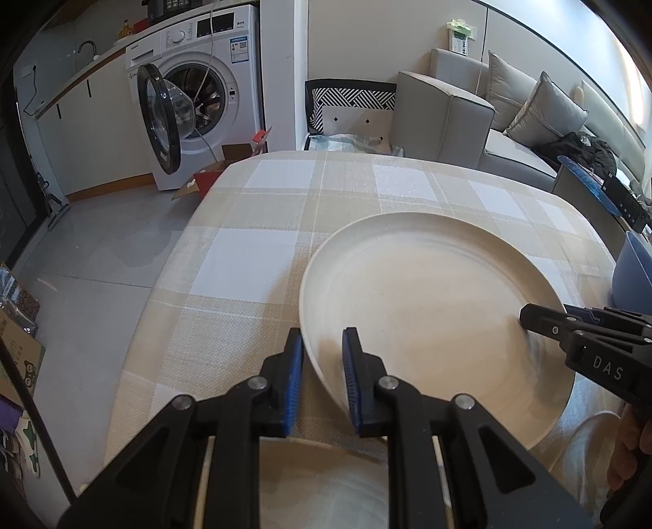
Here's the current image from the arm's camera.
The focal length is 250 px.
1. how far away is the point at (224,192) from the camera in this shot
around 0.260 m
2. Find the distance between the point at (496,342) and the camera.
around 0.142 m
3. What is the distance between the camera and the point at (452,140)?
around 0.676 m
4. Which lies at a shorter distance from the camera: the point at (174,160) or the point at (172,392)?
the point at (172,392)
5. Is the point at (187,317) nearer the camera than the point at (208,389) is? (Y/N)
N
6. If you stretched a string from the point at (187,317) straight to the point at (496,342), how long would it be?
around 0.221 m
